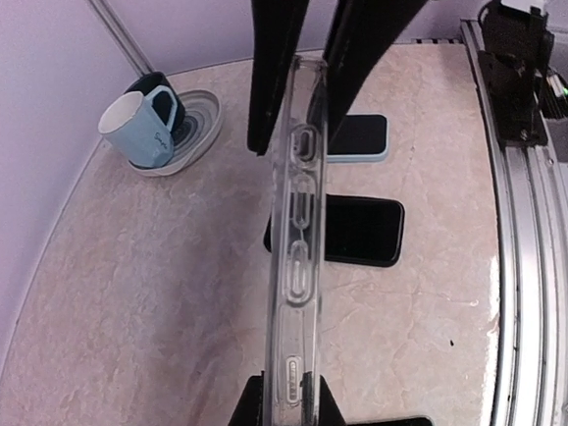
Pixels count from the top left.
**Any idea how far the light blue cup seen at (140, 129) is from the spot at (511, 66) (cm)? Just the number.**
50

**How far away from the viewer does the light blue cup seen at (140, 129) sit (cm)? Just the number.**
44

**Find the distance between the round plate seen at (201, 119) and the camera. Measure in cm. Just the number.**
55

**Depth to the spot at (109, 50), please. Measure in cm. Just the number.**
69

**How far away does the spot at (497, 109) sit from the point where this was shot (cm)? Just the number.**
38

